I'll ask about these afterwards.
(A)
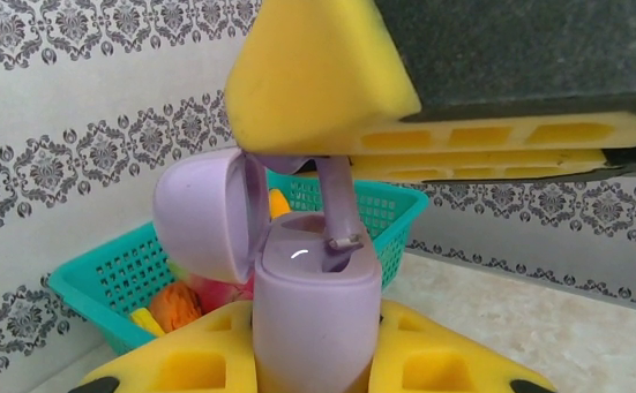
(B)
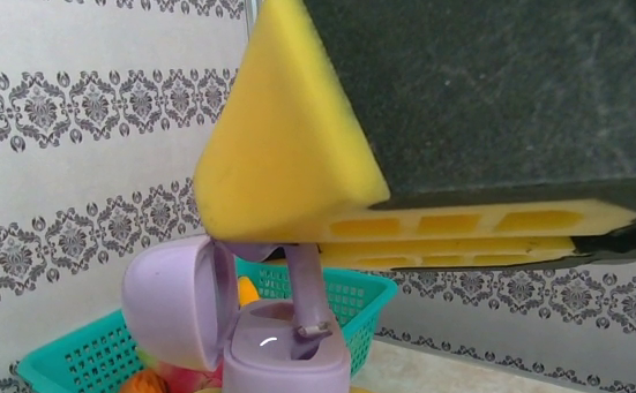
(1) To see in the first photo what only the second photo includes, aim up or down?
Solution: Up.
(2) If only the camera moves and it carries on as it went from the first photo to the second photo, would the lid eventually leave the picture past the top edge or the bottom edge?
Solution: The bottom edge.
